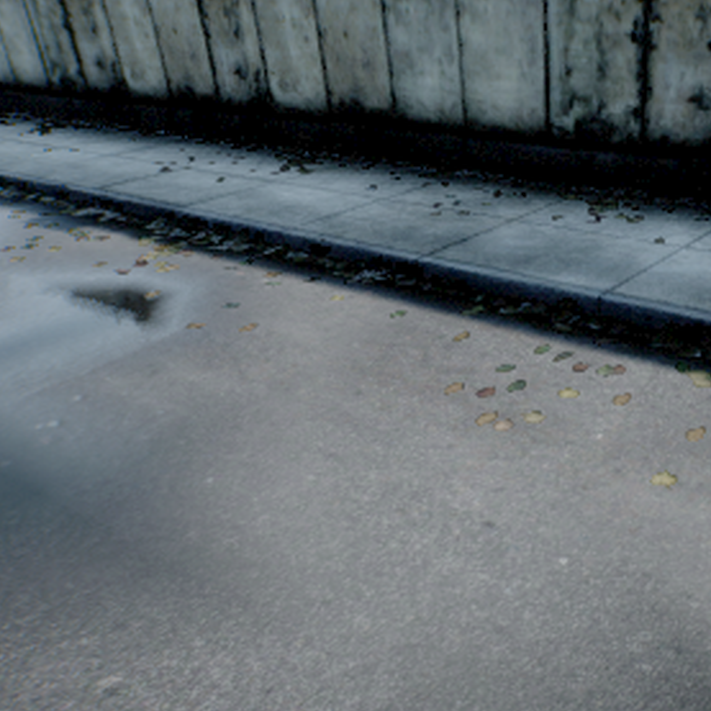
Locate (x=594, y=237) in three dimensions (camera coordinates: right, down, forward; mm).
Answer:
(2286, -1111, 7690)

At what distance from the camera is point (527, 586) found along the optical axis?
360 cm

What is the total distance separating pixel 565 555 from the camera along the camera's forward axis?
12.3 feet

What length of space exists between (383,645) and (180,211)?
7507 mm

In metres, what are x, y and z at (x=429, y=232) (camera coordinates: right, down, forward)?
(0.80, -1.18, 8.38)

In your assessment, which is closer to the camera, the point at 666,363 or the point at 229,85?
the point at 666,363

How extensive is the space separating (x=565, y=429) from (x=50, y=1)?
14.4 meters

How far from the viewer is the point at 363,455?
16.1 feet

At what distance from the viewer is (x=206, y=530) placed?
14.6ft

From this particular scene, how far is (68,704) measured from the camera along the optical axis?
3.45 meters

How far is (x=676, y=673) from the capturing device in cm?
296

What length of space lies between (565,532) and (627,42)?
641 cm

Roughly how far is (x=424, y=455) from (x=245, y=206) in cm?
587

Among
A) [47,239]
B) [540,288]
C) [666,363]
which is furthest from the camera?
[47,239]

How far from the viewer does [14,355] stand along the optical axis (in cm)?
710

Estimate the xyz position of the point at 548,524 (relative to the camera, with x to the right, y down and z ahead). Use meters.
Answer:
(0.98, 0.86, 4.00)

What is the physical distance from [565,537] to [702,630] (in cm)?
88

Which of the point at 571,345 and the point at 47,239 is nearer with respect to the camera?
the point at 571,345

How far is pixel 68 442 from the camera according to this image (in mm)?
5593

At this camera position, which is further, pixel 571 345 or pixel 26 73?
pixel 26 73

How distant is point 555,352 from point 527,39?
16.2ft

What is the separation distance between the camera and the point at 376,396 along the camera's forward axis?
5.62 meters

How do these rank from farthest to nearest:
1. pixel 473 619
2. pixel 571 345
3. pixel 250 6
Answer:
pixel 250 6 > pixel 571 345 > pixel 473 619
